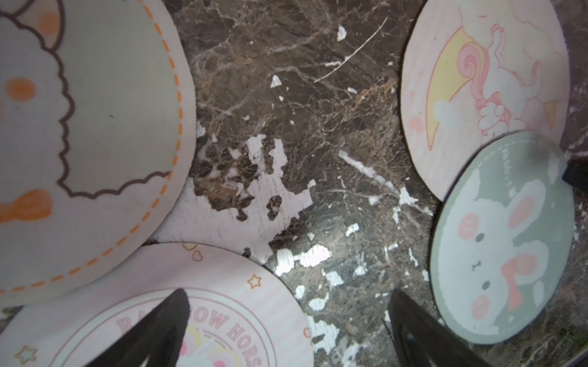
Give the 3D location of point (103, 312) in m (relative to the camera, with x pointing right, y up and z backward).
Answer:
(-0.099, -0.065, -0.110)

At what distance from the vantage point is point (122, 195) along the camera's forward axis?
106 mm

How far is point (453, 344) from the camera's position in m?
0.063

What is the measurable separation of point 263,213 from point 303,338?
8.7 cm

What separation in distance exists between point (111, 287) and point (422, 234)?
0.206 meters

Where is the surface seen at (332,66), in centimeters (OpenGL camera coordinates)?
(2.7, 6.9, -13.0)

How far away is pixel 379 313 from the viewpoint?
15.8 centimetres

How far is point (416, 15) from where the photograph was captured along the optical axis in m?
0.142

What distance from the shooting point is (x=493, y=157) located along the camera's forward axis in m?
0.171

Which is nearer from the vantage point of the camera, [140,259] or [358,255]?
[140,259]

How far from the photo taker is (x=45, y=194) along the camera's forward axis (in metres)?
0.099

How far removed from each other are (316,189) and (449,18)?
150 millimetres

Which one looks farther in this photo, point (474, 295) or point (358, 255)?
point (474, 295)

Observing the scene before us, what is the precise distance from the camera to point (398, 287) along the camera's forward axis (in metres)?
0.160

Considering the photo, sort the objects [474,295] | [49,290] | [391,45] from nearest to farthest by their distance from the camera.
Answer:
[49,290], [391,45], [474,295]

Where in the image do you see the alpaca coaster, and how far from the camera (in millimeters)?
(111, 111), 102 millimeters

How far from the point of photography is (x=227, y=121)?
4.63 inches

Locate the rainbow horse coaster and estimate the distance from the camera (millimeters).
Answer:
(223, 286), 124 millimeters

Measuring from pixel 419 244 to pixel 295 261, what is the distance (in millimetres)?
101
